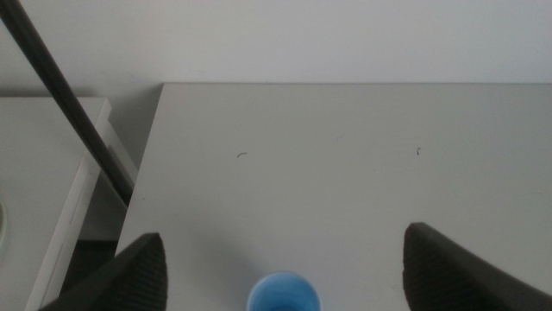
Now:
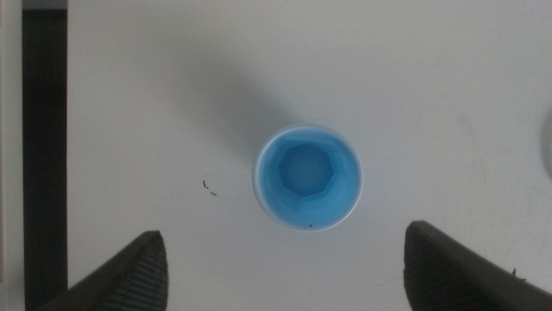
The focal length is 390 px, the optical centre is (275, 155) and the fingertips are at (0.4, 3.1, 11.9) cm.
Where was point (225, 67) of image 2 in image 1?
[226, 245]
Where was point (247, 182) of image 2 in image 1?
out of view
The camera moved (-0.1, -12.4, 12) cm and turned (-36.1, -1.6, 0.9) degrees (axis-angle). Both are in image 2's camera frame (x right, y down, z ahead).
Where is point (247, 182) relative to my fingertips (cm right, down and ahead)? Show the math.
Same point in image 1: out of view, so can't triangulate
Estimated depth ~ 33.5 cm
Right of the camera = (x - centre x) * depth / focal length = (247 - 275) * 33.5 / 390 = -2.4 cm
Down from the camera = (y - centre y) * depth / focal length = (182 - 155) * 33.5 / 390 = 2.3 cm
From the fingertips = (right, down, depth) - fingertips = (-2.4, 2.3, 33.5) - (0.4, 3.1, 11.9) = (-2.8, -0.8, 21.6) cm
Between the fingers? no
